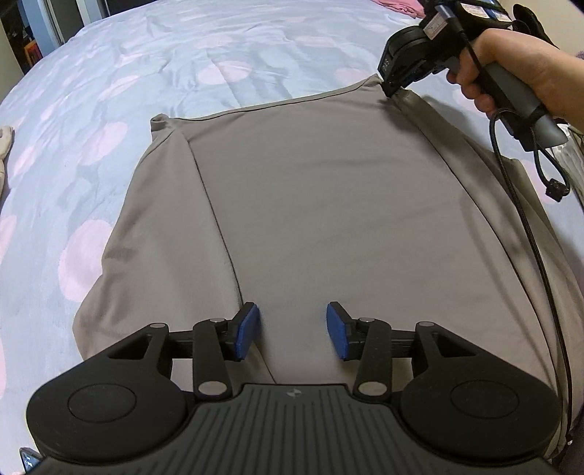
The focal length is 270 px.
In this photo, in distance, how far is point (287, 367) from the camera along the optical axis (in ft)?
0.501

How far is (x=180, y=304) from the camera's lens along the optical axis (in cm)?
16.0

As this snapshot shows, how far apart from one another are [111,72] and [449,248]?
586 millimetres

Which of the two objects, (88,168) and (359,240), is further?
(88,168)

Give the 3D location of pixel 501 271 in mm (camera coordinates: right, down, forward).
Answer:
(175, 23, 180)

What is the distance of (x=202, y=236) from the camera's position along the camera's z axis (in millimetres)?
182

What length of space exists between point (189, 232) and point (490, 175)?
281 mm

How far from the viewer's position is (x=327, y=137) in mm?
239

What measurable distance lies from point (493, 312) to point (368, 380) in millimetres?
171

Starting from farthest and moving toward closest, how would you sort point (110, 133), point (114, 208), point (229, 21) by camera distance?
point (229, 21) → point (110, 133) → point (114, 208)

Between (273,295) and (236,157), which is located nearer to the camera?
(273,295)

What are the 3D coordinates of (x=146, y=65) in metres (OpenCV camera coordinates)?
(-0.252, -0.307, 0.343)

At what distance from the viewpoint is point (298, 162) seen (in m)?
0.224

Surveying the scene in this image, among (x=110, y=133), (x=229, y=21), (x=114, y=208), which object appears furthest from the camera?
(x=229, y=21)

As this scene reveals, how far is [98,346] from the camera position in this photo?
14.0cm

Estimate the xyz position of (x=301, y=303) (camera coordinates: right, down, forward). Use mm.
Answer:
(5, 37, 171)

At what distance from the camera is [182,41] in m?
0.388

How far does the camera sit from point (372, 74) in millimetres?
312

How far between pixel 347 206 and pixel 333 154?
0.183ft

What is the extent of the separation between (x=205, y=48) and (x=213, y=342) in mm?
473

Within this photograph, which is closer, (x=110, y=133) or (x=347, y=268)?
(x=347, y=268)

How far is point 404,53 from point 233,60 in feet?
0.842

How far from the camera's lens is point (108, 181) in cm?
21.7
